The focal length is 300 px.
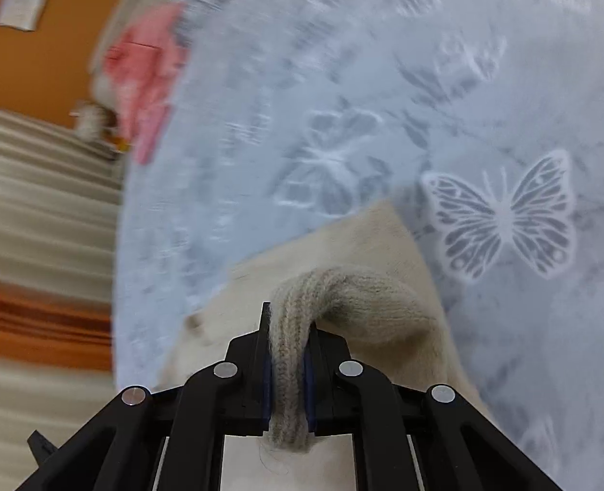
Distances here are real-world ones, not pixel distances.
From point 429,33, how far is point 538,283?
237 mm

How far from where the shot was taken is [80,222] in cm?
152.9

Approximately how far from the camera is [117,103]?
122.6 cm

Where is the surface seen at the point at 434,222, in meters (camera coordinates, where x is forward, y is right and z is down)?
(0.191, 0.091, -0.015)

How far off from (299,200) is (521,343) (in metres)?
0.231

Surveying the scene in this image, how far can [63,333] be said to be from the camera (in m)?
1.124

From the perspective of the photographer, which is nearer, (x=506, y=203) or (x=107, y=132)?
(x=506, y=203)

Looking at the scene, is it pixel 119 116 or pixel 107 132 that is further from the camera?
pixel 107 132

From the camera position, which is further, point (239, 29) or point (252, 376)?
point (239, 29)

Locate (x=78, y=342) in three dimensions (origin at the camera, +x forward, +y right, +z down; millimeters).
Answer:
(1164, -1140, 513)

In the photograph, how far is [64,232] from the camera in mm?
1407

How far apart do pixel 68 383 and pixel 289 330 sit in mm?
1593

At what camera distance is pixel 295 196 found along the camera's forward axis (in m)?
0.300

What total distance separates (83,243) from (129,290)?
1161 mm

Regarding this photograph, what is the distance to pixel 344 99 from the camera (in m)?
0.279

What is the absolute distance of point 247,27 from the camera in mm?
570

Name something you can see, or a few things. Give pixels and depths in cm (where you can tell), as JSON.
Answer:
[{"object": "bed", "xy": [479, 83], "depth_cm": 17.5}, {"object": "cardigan", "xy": [348, 251]}]

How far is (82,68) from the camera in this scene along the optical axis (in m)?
1.320
